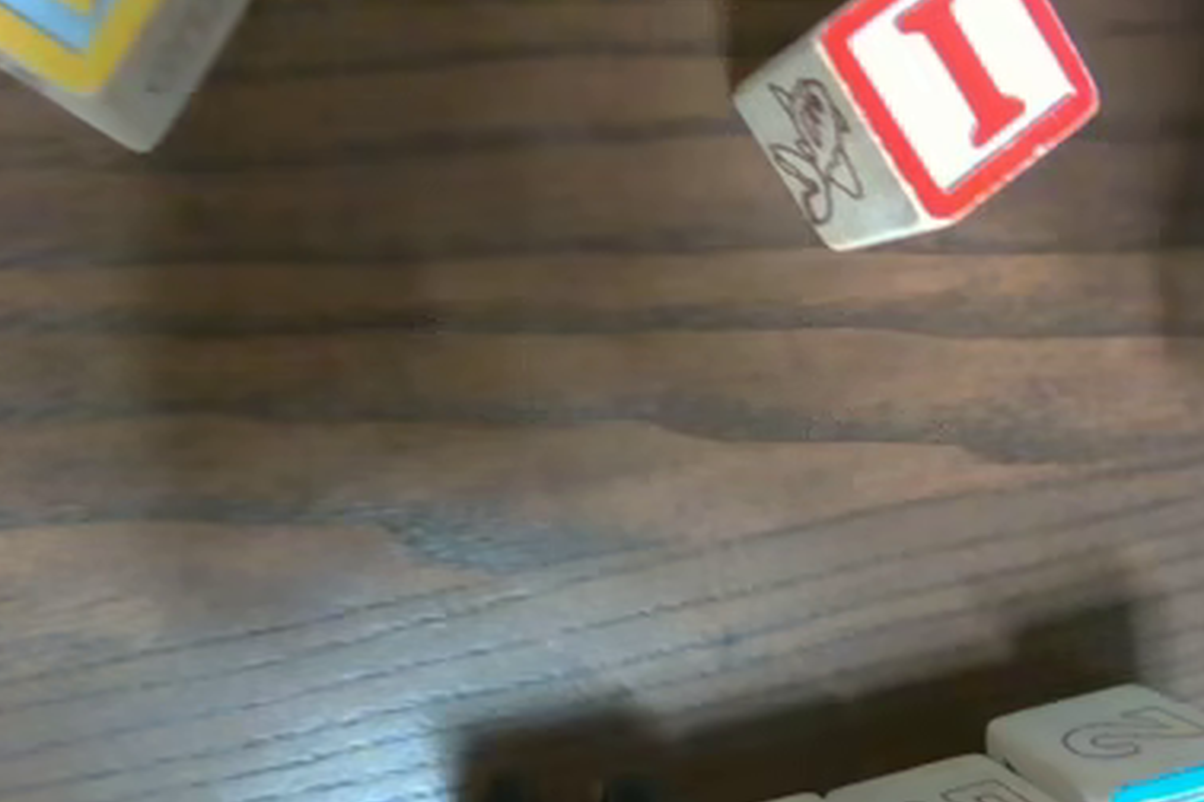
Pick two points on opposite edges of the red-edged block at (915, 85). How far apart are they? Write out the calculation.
Physical span ≈ 3.0 cm
Opposite edges: (855, 2), (993, 193)
Span in the image = √((993 - 855)² + (193 - 2)²) = 236 px
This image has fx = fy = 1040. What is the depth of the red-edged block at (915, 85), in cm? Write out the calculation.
Depth = focal length × physical span / span in the image = 1040 × 3.0 / 236 = 13.2 cm
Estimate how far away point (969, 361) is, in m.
0.166
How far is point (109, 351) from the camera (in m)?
0.143
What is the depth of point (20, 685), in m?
0.144
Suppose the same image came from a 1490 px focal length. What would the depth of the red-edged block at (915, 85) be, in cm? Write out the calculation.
Depth = focal length × physical span / span in the image = 1490 × 3.0 / 236 = 18.9 cm
